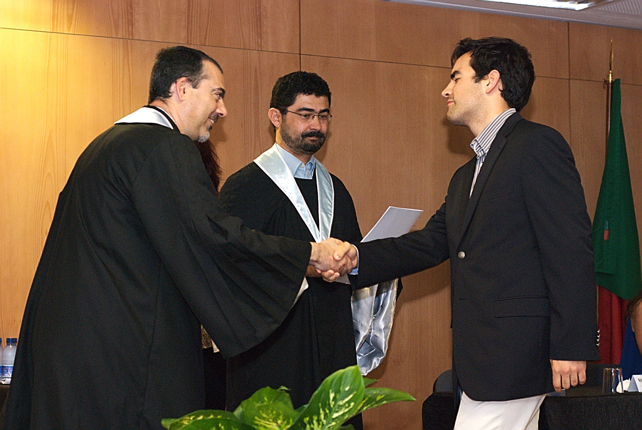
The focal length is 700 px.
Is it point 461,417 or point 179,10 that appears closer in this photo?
point 461,417

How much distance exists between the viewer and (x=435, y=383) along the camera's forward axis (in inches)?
128

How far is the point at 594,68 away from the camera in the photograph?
16.5 feet

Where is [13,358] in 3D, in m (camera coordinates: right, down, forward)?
(-1.47, 0.68, 3.33)

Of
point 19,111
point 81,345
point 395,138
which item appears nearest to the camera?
point 81,345

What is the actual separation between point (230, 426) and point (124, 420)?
1.26 metres

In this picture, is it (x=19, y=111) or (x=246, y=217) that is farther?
(x=19, y=111)

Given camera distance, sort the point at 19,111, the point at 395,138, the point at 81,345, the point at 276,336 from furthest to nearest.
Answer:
the point at 395,138 > the point at 19,111 > the point at 276,336 > the point at 81,345

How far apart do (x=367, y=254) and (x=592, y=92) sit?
291cm

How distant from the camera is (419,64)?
15.2ft

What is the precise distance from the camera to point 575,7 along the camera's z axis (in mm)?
4750

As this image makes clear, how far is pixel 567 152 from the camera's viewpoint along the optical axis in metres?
2.30

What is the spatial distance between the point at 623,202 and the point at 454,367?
2.82 meters

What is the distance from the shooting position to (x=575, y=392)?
10.4 ft

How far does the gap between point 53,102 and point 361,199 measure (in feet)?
6.31

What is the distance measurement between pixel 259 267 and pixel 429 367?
2730 mm

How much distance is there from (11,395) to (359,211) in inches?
106

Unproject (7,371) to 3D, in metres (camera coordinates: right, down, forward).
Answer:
(-1.48, 0.74, 3.29)

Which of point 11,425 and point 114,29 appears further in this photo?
point 114,29

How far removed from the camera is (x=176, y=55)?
244cm

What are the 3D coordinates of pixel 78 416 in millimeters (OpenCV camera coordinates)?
(-687, 571, 1979)

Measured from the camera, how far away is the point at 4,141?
12.5 feet

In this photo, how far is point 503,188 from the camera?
2.34 metres
